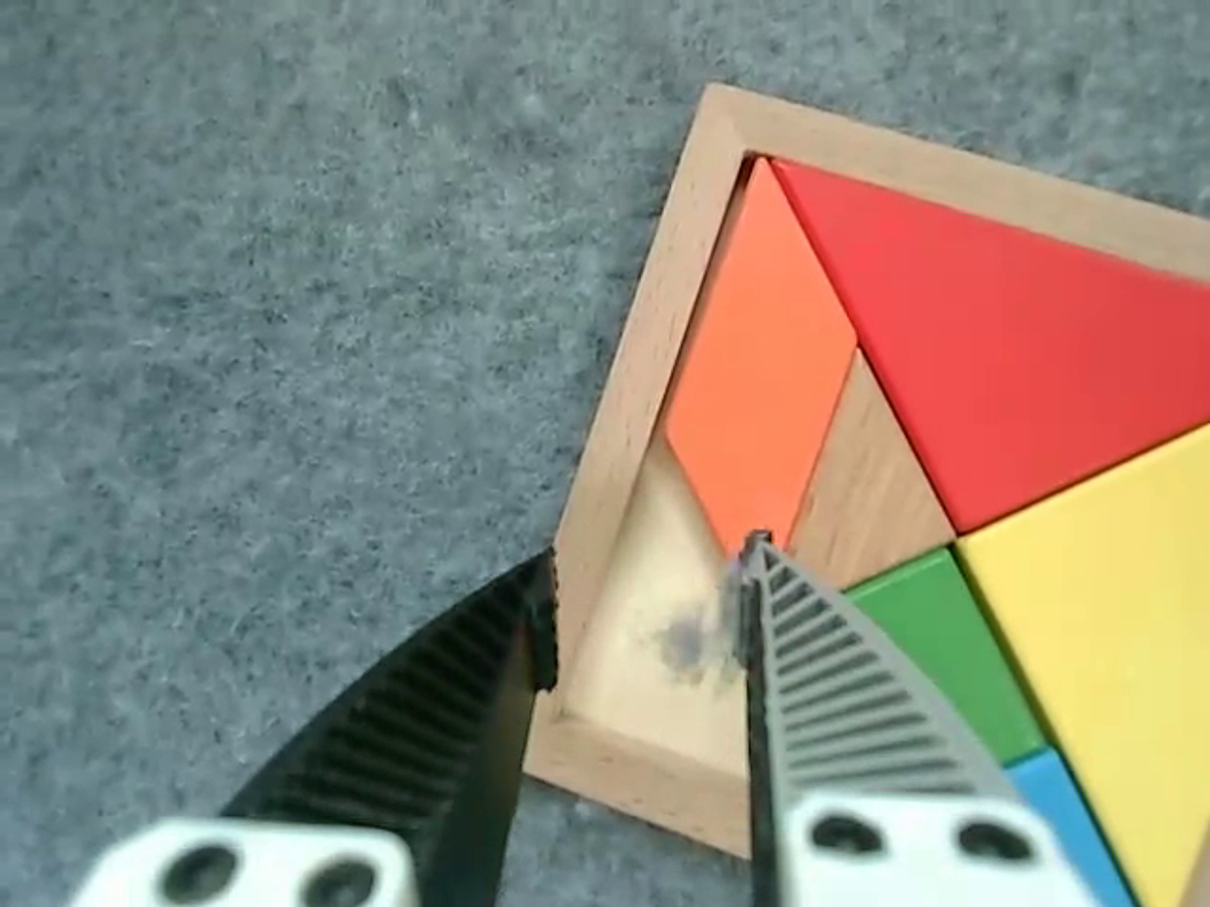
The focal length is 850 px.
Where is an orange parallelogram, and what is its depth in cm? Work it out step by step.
Location: (757, 369)
Endpoints: (691, 335), (839, 392)
Span in the image = √((839 - 691)² + (392 - 335)²) = 159 px
Physical span ≈ 2.6 cm
Depth = focal length × physical span / span in the image = 850 × 2.6 / 159 = 13.9 cm
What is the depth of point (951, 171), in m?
0.136
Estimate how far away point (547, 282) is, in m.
0.152
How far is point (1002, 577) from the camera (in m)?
0.133
